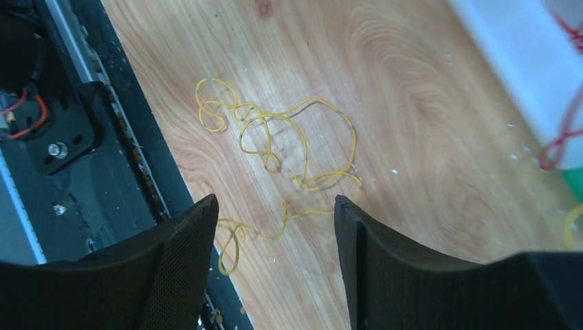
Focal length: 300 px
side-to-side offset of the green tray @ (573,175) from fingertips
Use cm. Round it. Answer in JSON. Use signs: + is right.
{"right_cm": 14}
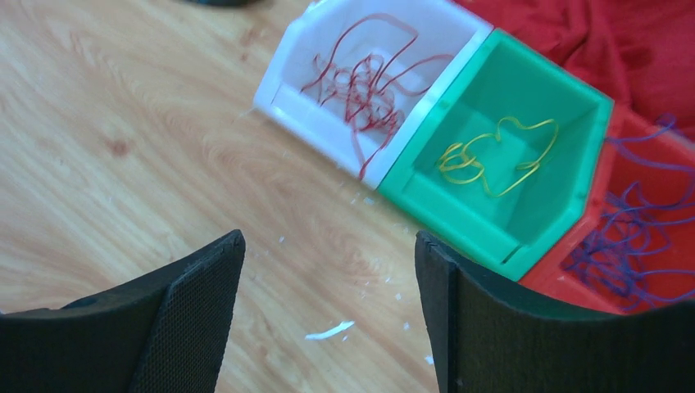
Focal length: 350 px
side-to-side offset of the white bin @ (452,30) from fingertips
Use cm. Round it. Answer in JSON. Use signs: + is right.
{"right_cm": 10}
